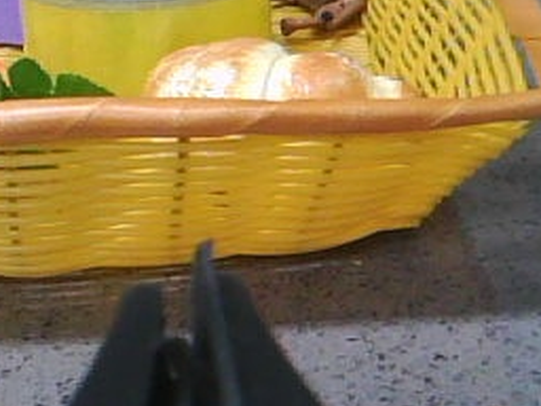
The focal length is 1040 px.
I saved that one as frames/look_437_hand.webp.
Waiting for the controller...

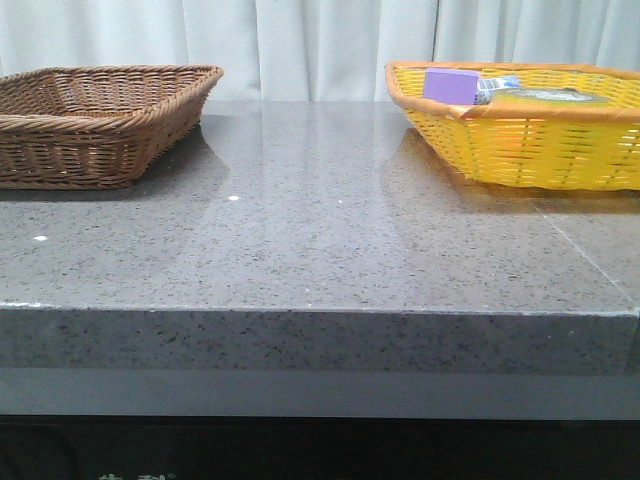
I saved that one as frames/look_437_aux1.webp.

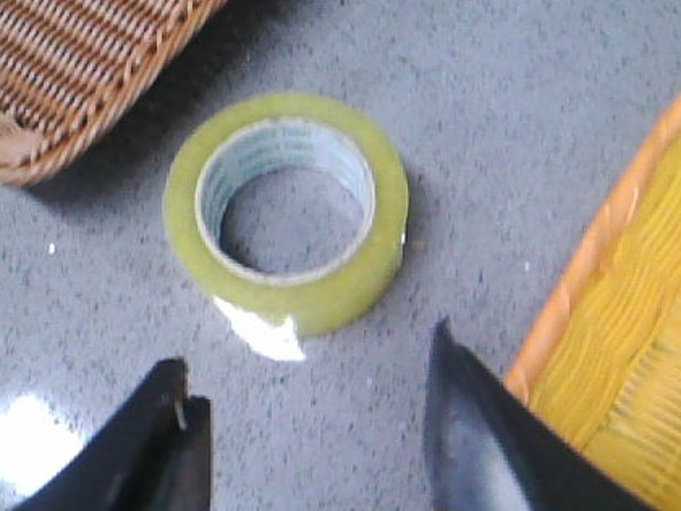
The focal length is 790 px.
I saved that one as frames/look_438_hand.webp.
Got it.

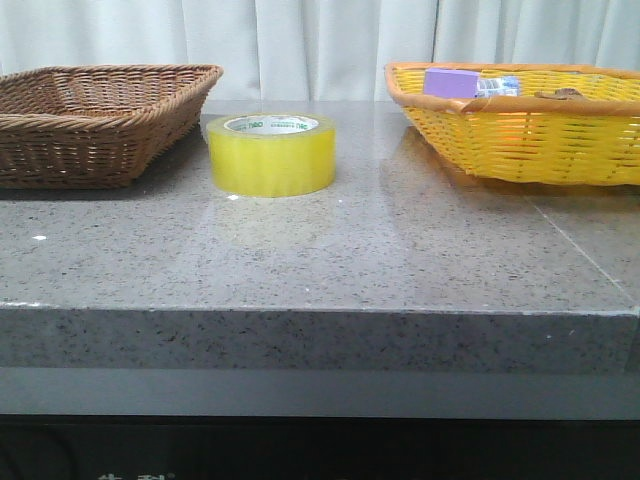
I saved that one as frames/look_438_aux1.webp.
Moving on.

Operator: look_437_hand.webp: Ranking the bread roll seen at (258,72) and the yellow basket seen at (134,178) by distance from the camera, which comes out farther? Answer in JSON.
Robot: {"estimate": "bread roll"}
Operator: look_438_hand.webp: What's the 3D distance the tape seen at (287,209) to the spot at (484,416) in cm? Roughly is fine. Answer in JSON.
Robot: {"estimate_cm": 32}
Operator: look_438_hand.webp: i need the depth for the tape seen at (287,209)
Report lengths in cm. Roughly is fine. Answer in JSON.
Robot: {"estimate_cm": 41}
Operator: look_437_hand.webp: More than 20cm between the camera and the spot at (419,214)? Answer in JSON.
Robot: {"estimate": true}
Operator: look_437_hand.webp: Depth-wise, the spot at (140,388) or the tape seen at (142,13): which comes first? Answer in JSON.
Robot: {"estimate": "spot at (140,388)"}
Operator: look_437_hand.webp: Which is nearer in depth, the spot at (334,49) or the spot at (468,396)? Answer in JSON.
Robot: {"estimate": "spot at (468,396)"}
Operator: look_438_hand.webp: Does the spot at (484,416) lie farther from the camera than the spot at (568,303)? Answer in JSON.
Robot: {"estimate": false}
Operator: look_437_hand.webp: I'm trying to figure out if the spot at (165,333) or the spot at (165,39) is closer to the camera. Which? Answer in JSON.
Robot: {"estimate": "spot at (165,333)"}
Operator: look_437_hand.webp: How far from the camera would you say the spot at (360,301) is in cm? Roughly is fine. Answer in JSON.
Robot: {"estimate_cm": 32}
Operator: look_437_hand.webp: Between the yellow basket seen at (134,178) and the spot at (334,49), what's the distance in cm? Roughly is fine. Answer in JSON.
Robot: {"estimate_cm": 24}
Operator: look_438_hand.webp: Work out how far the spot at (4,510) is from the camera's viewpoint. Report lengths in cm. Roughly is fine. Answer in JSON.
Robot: {"estimate_cm": 36}
